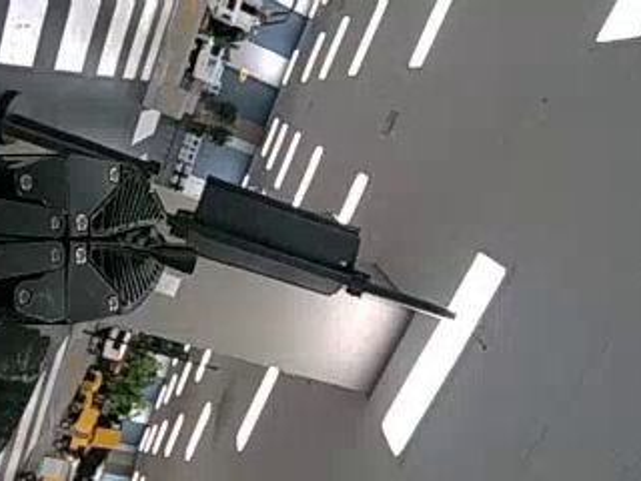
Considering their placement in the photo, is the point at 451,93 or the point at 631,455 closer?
the point at 631,455

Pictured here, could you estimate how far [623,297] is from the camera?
1.613 m

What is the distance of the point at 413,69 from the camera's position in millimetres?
4149

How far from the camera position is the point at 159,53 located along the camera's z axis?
5788 millimetres

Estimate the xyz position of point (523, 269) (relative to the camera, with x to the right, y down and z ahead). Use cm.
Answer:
(96.3, 13.8, 209.3)

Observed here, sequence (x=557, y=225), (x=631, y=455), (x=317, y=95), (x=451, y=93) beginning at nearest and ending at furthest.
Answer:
(x=631, y=455)
(x=557, y=225)
(x=451, y=93)
(x=317, y=95)

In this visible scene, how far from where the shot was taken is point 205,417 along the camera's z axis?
6.997 meters

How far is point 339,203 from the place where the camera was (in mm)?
4850

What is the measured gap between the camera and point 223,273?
2440 millimetres

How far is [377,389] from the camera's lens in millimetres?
2890

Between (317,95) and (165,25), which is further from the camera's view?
(317,95)

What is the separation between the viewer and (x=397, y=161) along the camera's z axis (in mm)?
3809

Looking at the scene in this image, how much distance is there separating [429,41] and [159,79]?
12.547 ft

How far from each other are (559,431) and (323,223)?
47.37 inches

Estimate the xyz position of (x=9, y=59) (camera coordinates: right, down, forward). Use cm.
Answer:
(-155.3, -90.6, 207.5)

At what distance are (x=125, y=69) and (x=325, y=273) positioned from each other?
3.656 metres

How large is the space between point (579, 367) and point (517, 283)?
51.0 centimetres

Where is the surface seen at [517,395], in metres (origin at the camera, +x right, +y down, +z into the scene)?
(0.840, 0.665, 1.880)

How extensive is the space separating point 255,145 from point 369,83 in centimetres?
610.4

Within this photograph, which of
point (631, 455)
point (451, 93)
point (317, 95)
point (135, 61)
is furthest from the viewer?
point (317, 95)

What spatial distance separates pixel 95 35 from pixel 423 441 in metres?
3.489

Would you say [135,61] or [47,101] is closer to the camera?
[47,101]

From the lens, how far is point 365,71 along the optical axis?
563.8 cm
